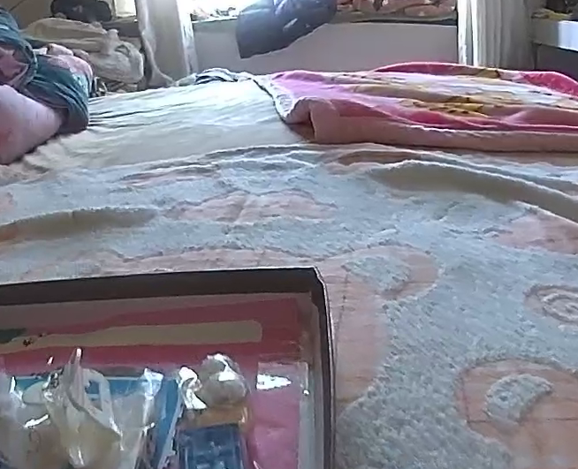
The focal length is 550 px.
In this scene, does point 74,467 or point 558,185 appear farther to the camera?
point 558,185

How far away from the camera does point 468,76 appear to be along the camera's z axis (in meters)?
1.582

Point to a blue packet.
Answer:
(217,465)

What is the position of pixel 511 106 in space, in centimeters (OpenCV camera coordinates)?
(41.4, -25.1, 93.9)

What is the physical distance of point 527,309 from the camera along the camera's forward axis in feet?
1.197

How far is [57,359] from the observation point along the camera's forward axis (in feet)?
1.097

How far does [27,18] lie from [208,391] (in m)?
3.002

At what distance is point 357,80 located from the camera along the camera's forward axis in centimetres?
137.0

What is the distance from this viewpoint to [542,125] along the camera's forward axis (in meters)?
0.857

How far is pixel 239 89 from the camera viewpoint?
151.5 centimetres

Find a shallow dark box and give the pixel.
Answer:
(319, 395)

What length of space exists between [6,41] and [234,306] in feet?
3.505

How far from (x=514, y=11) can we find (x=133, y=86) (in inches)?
77.37

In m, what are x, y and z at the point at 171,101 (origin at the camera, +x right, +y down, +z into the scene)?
(-0.314, -0.379, 1.461)

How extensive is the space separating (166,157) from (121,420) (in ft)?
2.075

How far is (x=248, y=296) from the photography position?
1.209ft

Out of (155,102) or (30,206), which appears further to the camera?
(155,102)

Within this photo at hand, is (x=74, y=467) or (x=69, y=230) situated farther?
(x=69, y=230)

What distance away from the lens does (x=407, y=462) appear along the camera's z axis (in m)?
0.244
